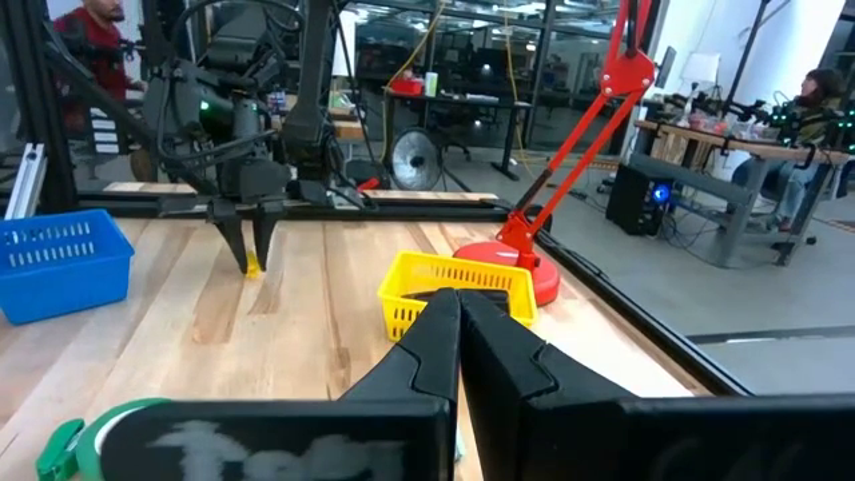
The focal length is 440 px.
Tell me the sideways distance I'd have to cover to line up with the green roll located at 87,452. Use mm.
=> Left 229 mm.
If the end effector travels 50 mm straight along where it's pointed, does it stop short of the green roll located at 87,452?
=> Yes.
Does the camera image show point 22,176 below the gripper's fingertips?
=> No.
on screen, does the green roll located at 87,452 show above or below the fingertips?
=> Below.
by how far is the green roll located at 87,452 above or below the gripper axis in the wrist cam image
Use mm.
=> Down 167 mm.
